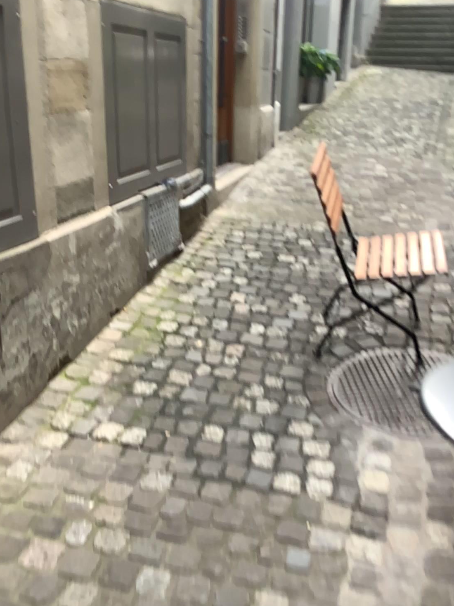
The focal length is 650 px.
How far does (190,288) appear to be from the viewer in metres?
3.54

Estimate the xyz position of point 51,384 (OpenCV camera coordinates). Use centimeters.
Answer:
(-71, 33, 262)

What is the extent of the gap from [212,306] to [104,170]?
0.88 metres

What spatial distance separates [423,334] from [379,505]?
1.36m

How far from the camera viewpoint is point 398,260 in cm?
287

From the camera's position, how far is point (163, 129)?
3.57 meters

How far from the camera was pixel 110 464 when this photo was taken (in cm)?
221

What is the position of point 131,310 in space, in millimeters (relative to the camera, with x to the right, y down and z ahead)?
(-473, 35, 3251)

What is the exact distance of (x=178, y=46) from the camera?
3.68 m

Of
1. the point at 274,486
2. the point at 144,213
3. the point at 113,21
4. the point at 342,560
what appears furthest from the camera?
the point at 144,213

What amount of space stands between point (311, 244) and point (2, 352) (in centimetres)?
246

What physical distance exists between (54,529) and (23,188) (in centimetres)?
114

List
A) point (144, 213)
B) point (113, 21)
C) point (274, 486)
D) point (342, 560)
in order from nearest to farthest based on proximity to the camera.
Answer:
1. point (342, 560)
2. point (274, 486)
3. point (113, 21)
4. point (144, 213)

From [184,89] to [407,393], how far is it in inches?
87.0

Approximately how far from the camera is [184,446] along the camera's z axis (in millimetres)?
2329

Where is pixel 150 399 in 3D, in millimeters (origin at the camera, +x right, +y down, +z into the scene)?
(-304, 386, 2587)

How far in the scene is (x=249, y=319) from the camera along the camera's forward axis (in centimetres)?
325

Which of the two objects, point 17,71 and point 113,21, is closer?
point 17,71

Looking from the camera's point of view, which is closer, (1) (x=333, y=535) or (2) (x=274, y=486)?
(1) (x=333, y=535)

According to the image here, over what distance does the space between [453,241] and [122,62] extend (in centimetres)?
252

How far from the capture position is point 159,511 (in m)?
2.01

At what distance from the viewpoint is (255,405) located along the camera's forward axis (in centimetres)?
259
